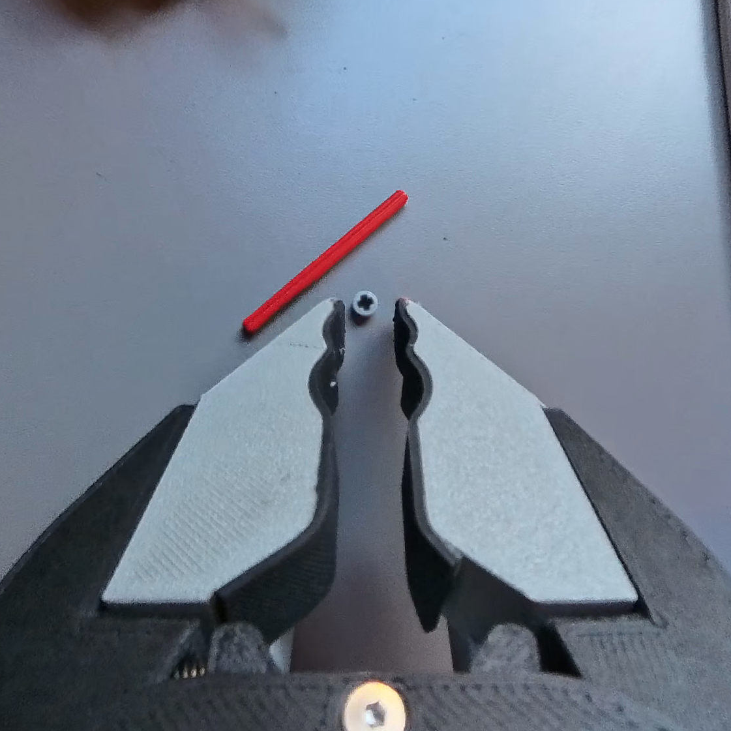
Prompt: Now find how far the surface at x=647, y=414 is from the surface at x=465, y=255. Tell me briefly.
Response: About 7.6 centimetres apart.

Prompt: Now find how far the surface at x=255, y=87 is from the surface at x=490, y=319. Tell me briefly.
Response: About 10.2 centimetres apart.

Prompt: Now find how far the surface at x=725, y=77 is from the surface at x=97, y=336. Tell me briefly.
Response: About 22.7 centimetres apart.

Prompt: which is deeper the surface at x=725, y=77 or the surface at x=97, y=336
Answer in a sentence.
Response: The farther one is the surface at x=725, y=77.

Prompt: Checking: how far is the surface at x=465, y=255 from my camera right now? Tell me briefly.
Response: 16.3 centimetres or so.

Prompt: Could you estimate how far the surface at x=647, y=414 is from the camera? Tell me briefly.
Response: 16.4 centimetres, roughly.

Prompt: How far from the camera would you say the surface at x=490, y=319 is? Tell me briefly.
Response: Maybe 16.2 centimetres.

